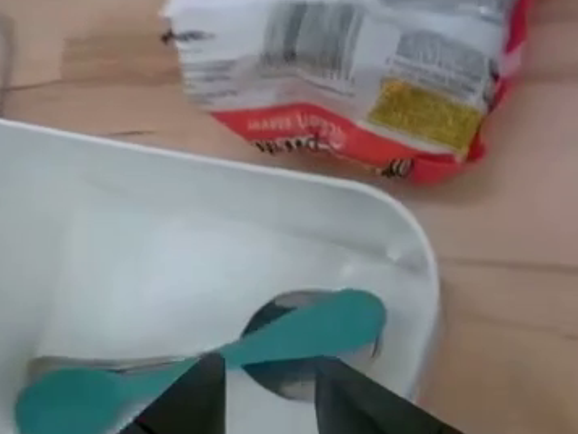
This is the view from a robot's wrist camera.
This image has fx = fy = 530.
Check the distance from my fingertips to the red-and-white food packet. Roughly is fine. Don't use digits.
Answer:
Ten centimetres
How far ahead of your fingertips is the teal spoon, counting only the way the gripper faces? Roughly is fine. Don't use digits.
Answer:
Six centimetres
gripper to the teal spoon: go left or go right?
Answer:
Right
